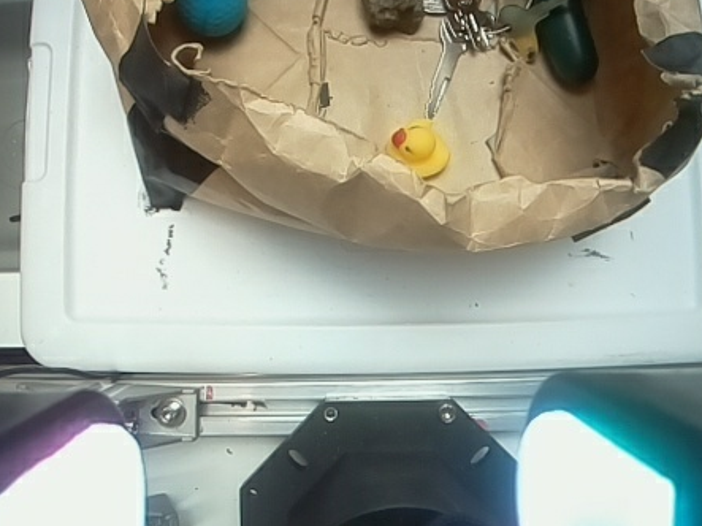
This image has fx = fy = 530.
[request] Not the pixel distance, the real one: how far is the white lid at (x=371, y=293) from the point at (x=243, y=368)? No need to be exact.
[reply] around 0.08 metres
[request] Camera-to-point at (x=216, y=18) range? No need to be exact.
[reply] around 0.26 metres
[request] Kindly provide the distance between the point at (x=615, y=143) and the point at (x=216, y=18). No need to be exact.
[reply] around 0.22 metres
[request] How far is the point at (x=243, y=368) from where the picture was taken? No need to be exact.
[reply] around 0.29 metres
